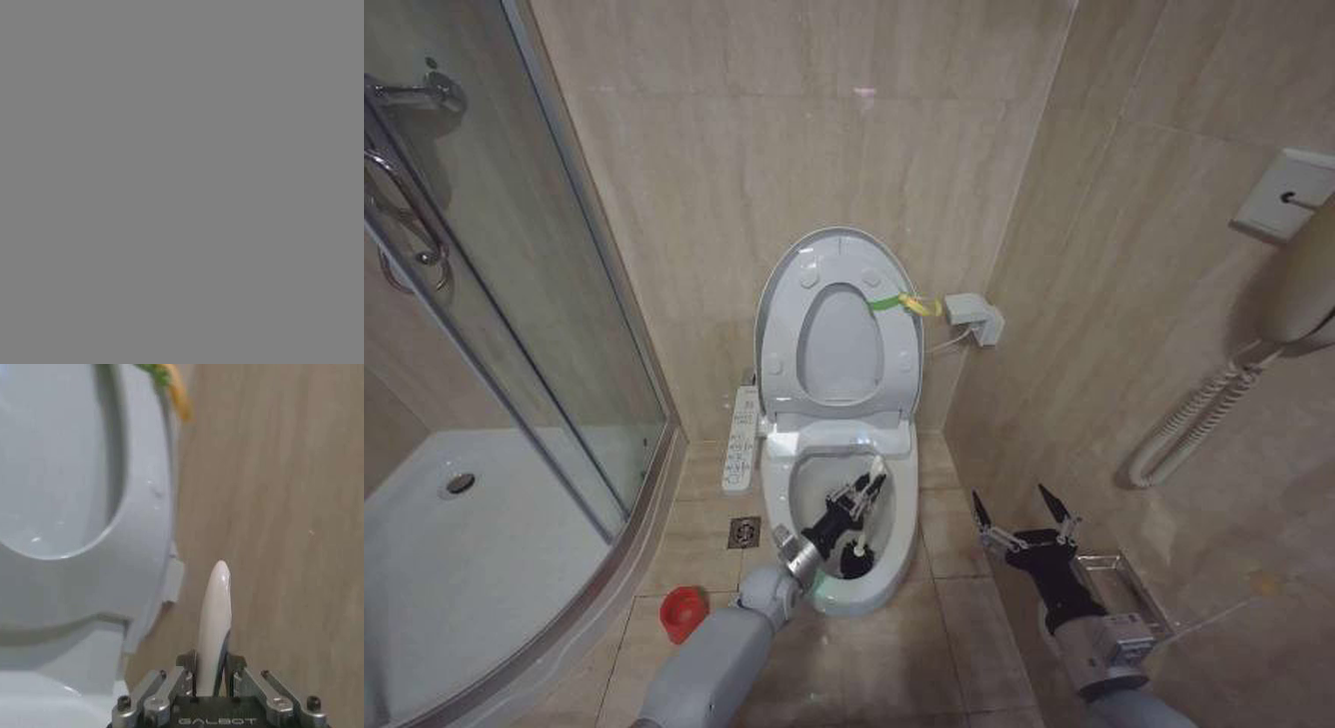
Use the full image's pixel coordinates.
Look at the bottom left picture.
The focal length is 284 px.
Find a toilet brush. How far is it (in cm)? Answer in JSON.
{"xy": [212, 625], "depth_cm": 19.7}
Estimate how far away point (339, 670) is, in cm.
53.7
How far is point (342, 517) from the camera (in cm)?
58.0
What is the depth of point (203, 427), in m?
0.873
